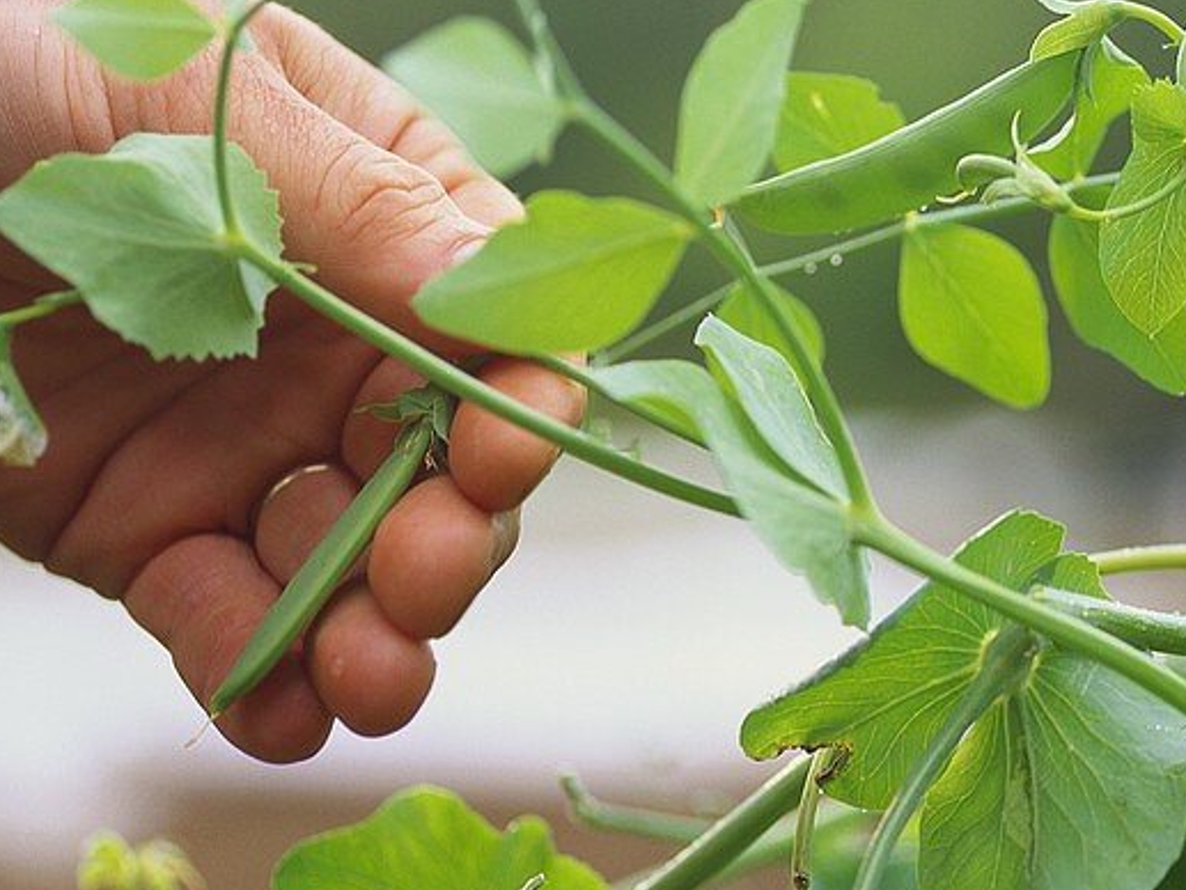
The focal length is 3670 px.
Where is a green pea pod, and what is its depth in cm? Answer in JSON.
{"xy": [911, 154], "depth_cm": 64.0}
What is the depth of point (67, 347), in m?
0.872
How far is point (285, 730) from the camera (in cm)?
75.8
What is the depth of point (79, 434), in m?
0.877
